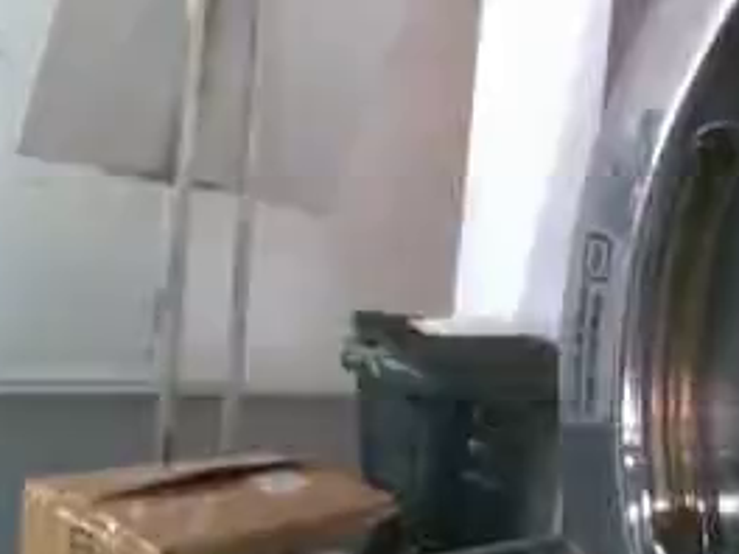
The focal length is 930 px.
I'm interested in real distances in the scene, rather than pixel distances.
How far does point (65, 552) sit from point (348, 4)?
0.942 m

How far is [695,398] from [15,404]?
284.6 centimetres

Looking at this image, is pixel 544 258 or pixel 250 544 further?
pixel 544 258

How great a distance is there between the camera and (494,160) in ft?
6.619

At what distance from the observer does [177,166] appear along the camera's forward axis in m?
1.479

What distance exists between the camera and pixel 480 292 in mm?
2021

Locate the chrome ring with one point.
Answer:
(681,334)

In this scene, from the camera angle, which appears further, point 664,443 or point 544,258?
point 544,258

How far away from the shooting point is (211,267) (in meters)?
3.102

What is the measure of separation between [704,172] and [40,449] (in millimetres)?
2308

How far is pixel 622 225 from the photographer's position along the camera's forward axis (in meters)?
0.412

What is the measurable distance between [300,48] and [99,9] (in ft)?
1.019

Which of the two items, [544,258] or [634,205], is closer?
[634,205]

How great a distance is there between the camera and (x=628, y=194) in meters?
0.412

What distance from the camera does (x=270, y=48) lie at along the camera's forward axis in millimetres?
1545

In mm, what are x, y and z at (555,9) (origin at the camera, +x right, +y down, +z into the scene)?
(377, -539, 1851)

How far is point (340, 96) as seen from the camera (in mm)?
1635

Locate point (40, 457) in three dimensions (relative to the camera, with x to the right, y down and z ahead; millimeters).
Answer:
(-745, 424, 2360)
